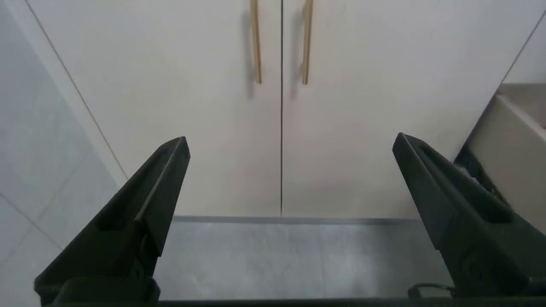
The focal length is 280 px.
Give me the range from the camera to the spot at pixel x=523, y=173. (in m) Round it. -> 0.46
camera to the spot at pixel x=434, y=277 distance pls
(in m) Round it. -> 0.78
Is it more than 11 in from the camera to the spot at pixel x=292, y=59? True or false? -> True.
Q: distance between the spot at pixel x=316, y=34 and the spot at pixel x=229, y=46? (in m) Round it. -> 0.15
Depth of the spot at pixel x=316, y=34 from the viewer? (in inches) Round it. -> 17
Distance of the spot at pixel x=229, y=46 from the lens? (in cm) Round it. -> 46
